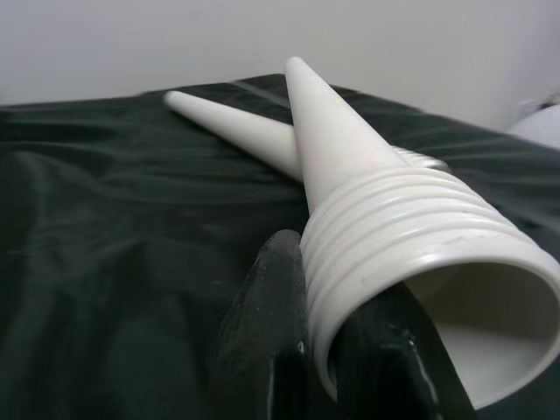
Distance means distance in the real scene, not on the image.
> how far between the point at (345, 206) and the point at (386, 288)
Reply in plain English.
Close to 0.022 metres.
> i need the depth for the point at (333, 282)
Reply in plain English.
About 0.066 metres from the camera.
> So how far is the point at (342, 355) from the point at (295, 255)? Reply in plain English.
Somewhere around 0.020 metres.
> Measure how far the point at (388, 251) and the point at (363, 303) are from each other. Reply in plain English.
About 0.010 metres.
> Let me know the depth of the point at (388, 251). Reply in plain English.
0.063 metres or so.
